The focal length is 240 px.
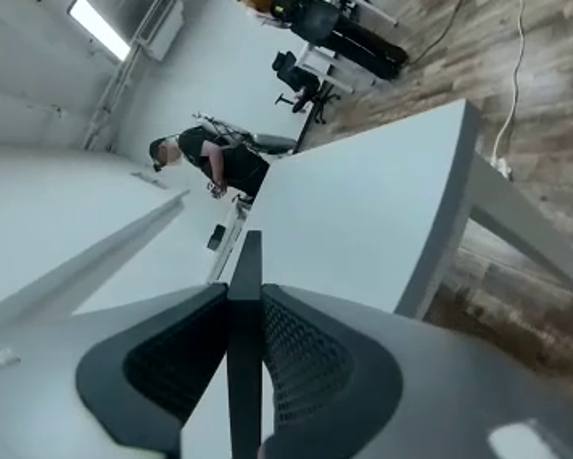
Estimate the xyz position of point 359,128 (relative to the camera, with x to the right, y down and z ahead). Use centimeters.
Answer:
(67.1, -86.7, 200.4)

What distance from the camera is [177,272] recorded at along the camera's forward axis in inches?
66.01

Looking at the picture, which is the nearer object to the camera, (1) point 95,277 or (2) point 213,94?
(1) point 95,277

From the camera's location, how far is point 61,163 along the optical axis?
1.865m

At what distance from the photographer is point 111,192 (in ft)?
6.446

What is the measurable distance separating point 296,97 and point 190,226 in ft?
7.544

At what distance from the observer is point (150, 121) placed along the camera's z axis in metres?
3.411

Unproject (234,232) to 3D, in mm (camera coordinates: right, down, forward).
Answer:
(-362, 29, 1686)

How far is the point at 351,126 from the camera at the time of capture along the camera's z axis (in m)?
2.174

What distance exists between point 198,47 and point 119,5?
5.099 ft

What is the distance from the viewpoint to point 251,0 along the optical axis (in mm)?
1296

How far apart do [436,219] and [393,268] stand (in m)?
0.054

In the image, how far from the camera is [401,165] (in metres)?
0.239

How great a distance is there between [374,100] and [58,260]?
8.041 ft

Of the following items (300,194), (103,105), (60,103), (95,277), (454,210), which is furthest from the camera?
(103,105)

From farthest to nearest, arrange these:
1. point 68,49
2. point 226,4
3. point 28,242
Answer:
point 226,4
point 68,49
point 28,242

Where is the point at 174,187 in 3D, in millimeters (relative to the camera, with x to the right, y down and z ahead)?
(-1745, -611, 3503)

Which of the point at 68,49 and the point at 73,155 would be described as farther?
the point at 73,155

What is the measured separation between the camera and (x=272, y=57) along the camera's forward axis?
348.1 centimetres

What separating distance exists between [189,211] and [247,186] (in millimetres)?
1638

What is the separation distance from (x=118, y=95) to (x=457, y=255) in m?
4.211

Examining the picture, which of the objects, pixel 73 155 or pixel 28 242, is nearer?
pixel 28 242

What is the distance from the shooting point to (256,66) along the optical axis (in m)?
3.481
